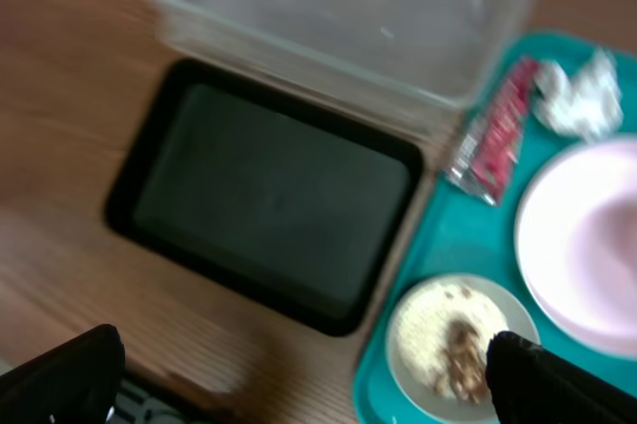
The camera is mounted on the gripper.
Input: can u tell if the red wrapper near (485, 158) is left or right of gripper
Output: right
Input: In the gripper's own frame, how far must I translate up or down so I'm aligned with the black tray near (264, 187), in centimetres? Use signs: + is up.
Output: -7.6
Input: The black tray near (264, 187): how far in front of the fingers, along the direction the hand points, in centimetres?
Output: 28.8
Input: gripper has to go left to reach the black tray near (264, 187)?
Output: yes
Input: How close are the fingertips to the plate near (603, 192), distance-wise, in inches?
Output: 14.5
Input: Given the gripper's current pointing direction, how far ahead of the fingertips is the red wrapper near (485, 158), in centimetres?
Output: 26.0
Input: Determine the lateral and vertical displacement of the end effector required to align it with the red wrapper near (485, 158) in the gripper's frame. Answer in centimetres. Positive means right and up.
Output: (16.1, -3.5)
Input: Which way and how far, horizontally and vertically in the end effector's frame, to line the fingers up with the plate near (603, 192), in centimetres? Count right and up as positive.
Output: (26.8, -6.2)
